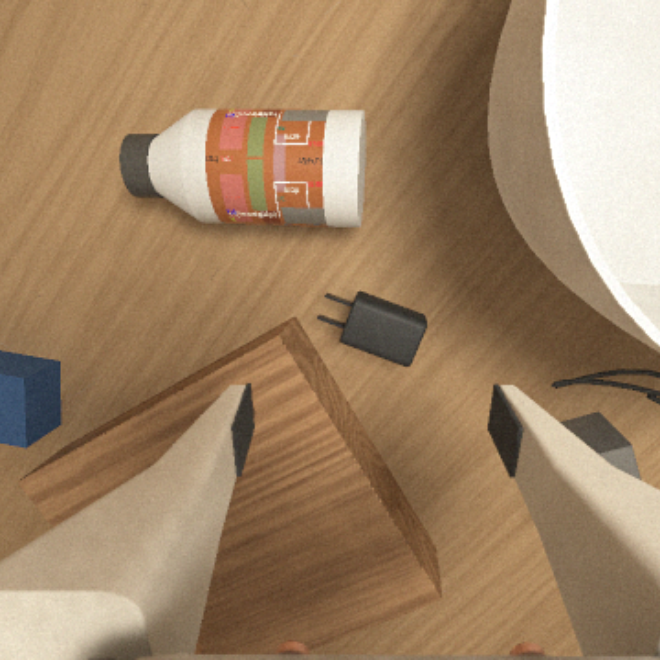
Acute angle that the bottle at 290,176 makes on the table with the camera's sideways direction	1 degree
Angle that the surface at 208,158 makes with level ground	5 degrees
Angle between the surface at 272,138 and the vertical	64 degrees
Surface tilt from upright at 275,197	60 degrees
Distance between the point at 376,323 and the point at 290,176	8.5 centimeters
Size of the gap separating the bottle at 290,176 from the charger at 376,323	3.5 centimeters
